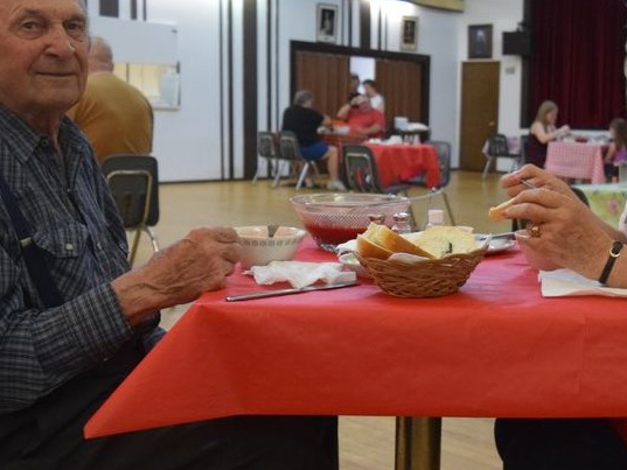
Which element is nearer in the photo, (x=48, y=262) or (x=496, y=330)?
(x=496, y=330)

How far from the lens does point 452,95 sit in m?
17.5

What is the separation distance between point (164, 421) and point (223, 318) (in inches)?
6.3

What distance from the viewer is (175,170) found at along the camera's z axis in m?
13.4

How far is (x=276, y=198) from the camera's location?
11192mm

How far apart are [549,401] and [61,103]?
1.01 meters

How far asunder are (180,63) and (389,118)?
467cm

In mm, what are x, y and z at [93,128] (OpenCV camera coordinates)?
(-1203, -583, 4982)

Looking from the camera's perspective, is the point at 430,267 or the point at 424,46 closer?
the point at 430,267

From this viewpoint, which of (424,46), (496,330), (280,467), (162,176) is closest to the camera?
(496,330)

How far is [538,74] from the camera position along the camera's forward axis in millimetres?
16324

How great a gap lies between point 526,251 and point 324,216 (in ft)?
1.38

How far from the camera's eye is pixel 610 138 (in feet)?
39.2

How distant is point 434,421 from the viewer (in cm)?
153

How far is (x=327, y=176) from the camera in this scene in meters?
14.3

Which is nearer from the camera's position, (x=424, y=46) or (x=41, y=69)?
(x=41, y=69)

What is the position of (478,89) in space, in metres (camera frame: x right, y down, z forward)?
(3.21, -2.85, 17.20)

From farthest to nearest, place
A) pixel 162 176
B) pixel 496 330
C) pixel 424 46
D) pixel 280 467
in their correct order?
1. pixel 424 46
2. pixel 162 176
3. pixel 280 467
4. pixel 496 330

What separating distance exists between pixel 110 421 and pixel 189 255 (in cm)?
31

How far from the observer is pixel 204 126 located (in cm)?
1366

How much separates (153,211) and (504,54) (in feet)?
41.0

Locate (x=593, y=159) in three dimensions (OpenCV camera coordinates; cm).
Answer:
(314, -85, 979)

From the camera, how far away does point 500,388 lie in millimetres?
1177
